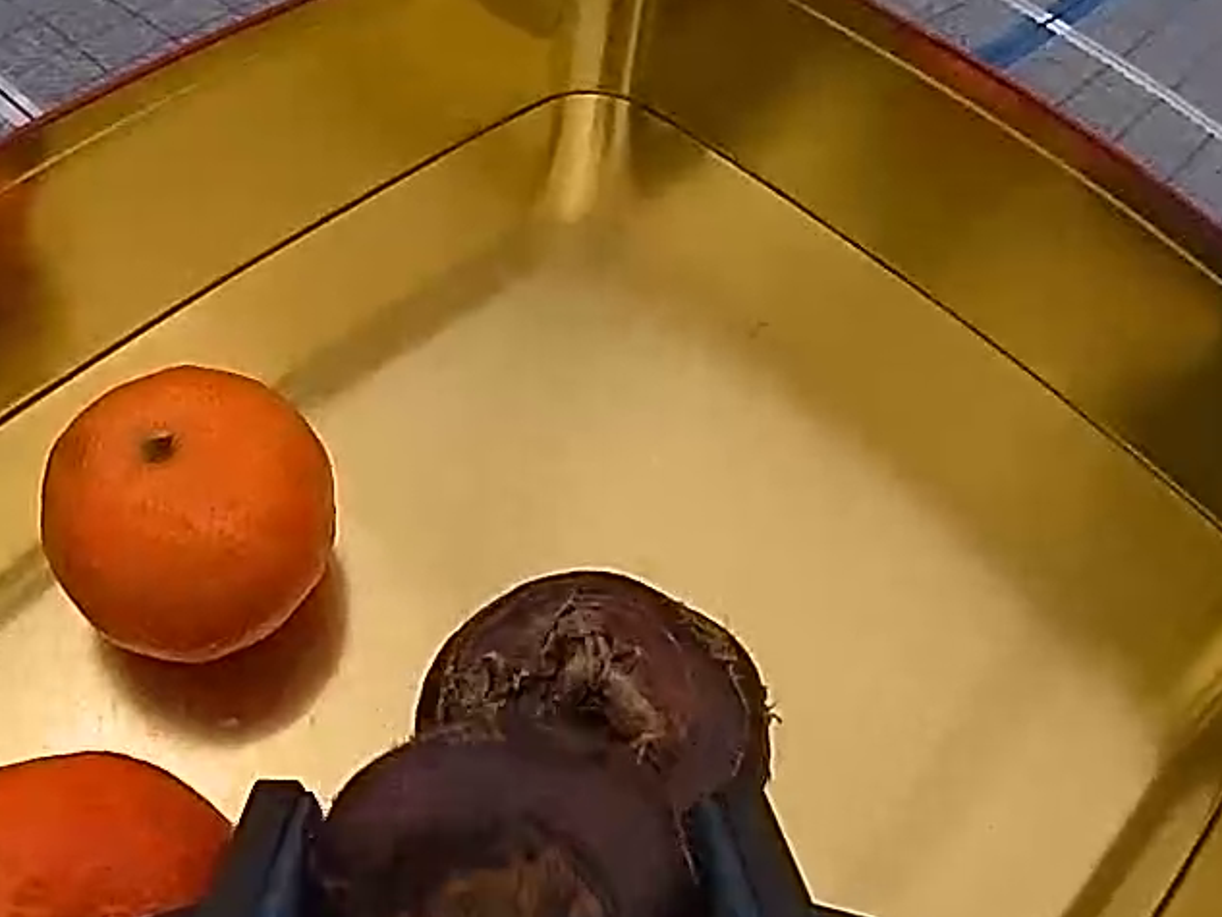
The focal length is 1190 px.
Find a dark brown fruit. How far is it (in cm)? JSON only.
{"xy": [603, 678], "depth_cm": 12.9}
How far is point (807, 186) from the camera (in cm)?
20.8
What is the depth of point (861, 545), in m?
0.175
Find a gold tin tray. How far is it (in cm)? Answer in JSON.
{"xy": [1182, 282], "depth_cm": 15.9}
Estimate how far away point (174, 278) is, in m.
0.187
